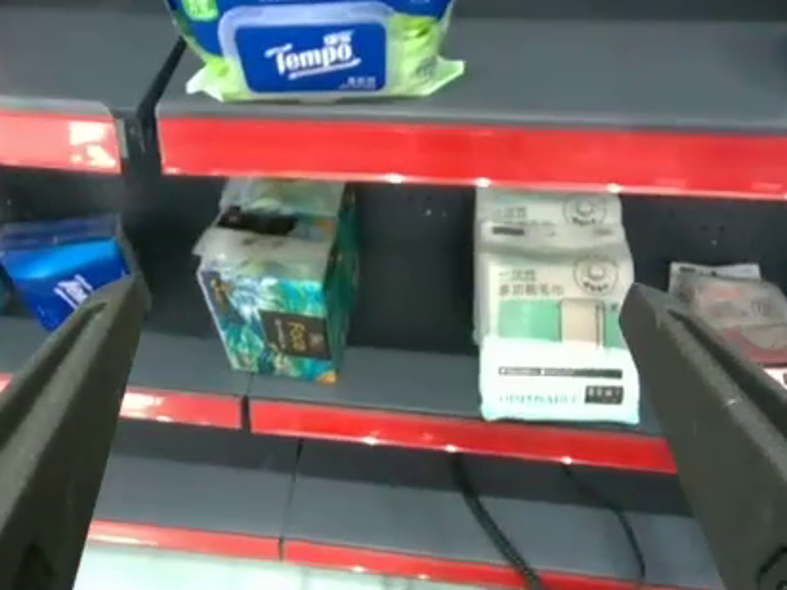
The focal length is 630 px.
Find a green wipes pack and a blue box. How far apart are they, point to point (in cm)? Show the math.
Green wipes pack: at (321, 37), depth ≈ 36.8 cm
Blue box: at (62, 256), depth ≈ 66.6 cm
Offset in the image plane ≈ 30.0 cm
Depth offset = 66.6 − 36.8 = 29.8 cm
Distance = √(offset in the image plane² + depth offset²) = √(30.0² + 29.8²) = 42.3 cm
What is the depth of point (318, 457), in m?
0.992
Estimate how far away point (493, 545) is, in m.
0.925
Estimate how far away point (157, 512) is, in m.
0.924
